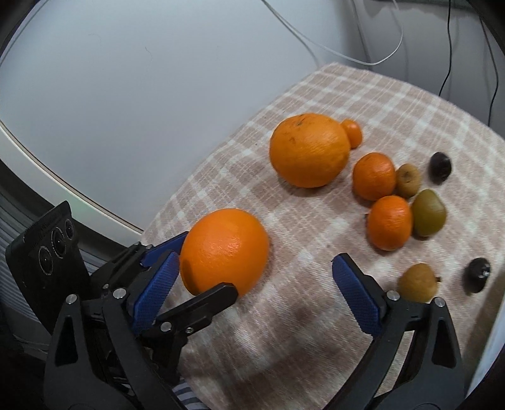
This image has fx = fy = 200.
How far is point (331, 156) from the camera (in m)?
0.137
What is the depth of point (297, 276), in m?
0.140
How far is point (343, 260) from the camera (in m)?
0.098
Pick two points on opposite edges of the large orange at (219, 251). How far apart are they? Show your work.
True size: about 6.2 cm
Edges: (181, 251), (268, 252)
Size in pixels = sqrt((268 - 181)^2 + (252 - 251)^2) = 87 px
